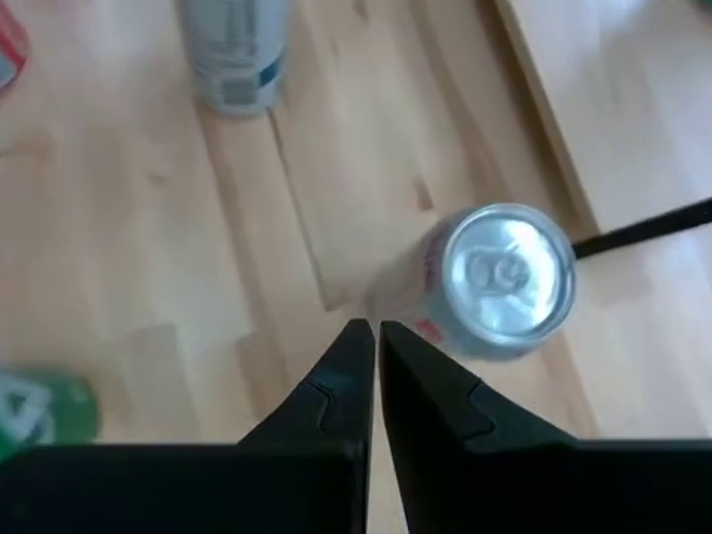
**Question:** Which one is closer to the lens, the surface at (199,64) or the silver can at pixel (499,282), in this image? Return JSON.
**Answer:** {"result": "silver can at pixel (499,282)"}

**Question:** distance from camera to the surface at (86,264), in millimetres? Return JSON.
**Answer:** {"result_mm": 274}

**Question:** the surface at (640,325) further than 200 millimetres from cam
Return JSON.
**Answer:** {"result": true}

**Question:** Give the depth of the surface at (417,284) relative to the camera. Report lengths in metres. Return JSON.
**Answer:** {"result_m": 0.194}

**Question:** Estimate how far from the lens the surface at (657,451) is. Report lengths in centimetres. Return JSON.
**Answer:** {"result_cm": 3.5}

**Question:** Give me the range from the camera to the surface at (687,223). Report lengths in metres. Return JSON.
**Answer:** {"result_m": 0.219}

